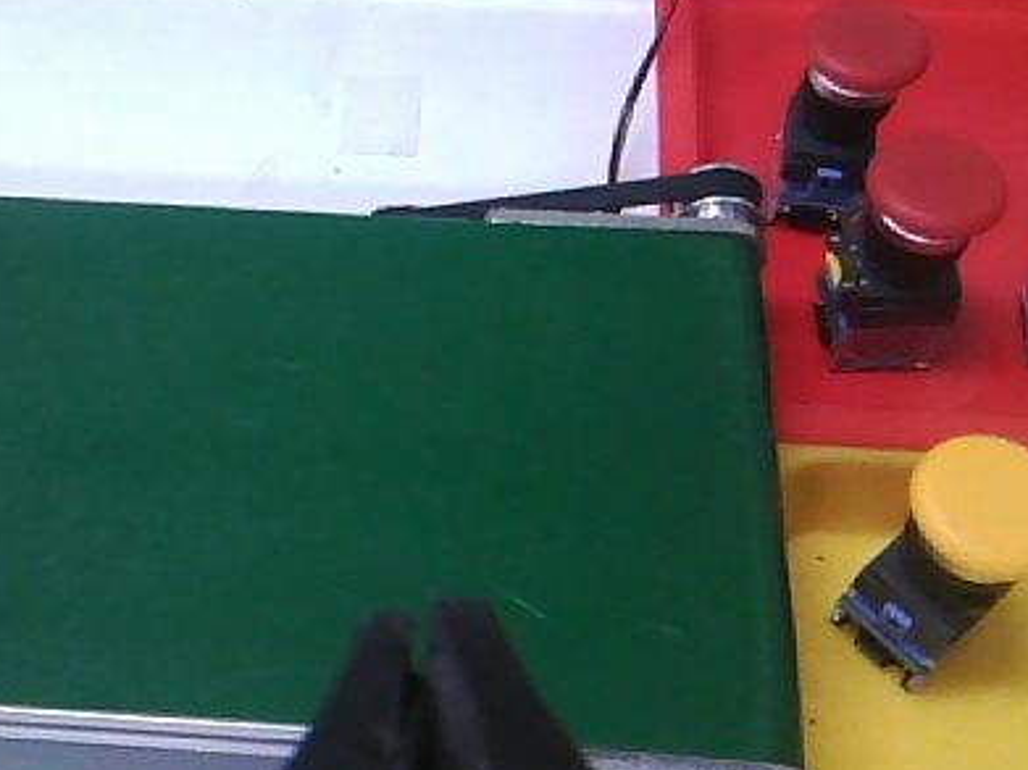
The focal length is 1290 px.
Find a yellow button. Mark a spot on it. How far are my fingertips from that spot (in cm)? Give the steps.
Where the fingertips would meet: pixel (445, 711), depth ≈ 11.7 cm
Yellow button: pixel (989, 505), depth ≈ 30.8 cm
Ahead = object depth - fingertip depth = 30.8 - 11.7 = 19.1 cm
Right of the fingertips ≈ 13.3 cm
Down from the fingertips ≈ 0.3 cm
Total distance = √(ahead² + right² + down²) = √(19.1² + 13.3² + 0.3²) = 23.3 cm
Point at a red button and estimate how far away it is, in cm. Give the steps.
Location: (868, 45)
Edges: (808, 47), (929, 47)
Size in the image = 929 - 808 = 121 px
Actual size ≈ 3.6 cm
Distance = focal length · actual size / size in the image = 1290 · 3.6 / 121 = 38.4 cm
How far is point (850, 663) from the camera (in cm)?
36.5
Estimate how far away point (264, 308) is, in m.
0.353
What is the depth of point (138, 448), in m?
0.330
